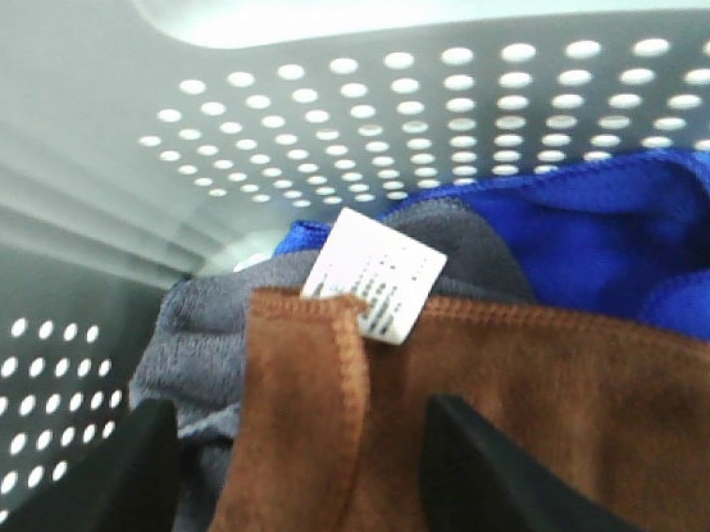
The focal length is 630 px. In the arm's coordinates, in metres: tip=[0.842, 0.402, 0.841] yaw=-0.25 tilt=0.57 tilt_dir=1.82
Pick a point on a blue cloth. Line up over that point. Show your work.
Blue cloth: at (608, 233)
Where the gripper would land: (306, 438)
Gap right in the image: about 0.066 m
Gap up in the image: about 0.048 m
Image right, in the arm's axes = (cos(yaw), sin(yaw)) = (cos(-0.25), sin(-0.25)) = (0.969, -0.247)
Image up, in the arm's axes = (-sin(yaw), cos(yaw)) = (0.247, 0.969)
Move = gap right * image right + gap up * image up = 0.066 * (0.969, -0.247) + 0.048 * (0.247, 0.969) = (0.076, 0.030) m
Goal = tip + move = (0.842, 0.402) + (0.076, 0.030) = (0.918, 0.432) m
Length of the move = sqrt(0.076^2 + 0.030^2) = 0.082 m
Lined up before the move (within 0.02 m)? 0.082 >= 0.02, so no
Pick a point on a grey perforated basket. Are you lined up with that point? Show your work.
Grey perforated basket: at (428, 101)
Where the gripper would land: (306, 438)
Gap right in the image: about 0.026 m
Gap up in the image: about 0.069 m
Image right, in the arm's axes = (cos(yaw), sin(yaw)) = (cos(-0.25), sin(-0.25)) = (0.969, -0.247)
Image up, in the arm's axes = (-sin(yaw), cos(yaw)) = (0.247, 0.969)
Move = gap right * image right + gap up * image up = 0.026 * (0.969, -0.247) + 0.069 * (0.247, 0.969) = (0.042, 0.060) m
Goal = tip + move = (0.842, 0.402) + (0.042, 0.060) = (0.884, 0.462) m
Length of the move = sqrt(0.042^2 + 0.060^2) = 0.073 m
Lined up (within 0.02 m)? 0.073 >= 0.02, so no
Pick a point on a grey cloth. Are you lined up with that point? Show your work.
Grey cloth: at (191, 350)
Where the gripper would land: (306, 438)
Gap right in the image: about -0.045 m
Gap up in the image: about 0.017 m
Image right, in the arm's axes = (cos(yaw), sin(yaw)) = (cos(-0.25), sin(-0.25)) = (0.969, -0.247)
Image up, in the arm's axes = (-sin(yaw), cos(yaw)) = (0.247, 0.969)
Move = gap right * image right + gap up * image up = -0.045 * (0.969, -0.247) + 0.017 * (0.247, 0.969) = (-0.039, 0.028) m
Goal = tip + move = (0.842, 0.402) + (-0.039, 0.028) = (0.803, 0.430) m
Length of the move = sqrt((-0.039)^2 + 0.028^2) = 0.048 m
Lined up (within 0.02 m)? 0.048 >= 0.02, so no
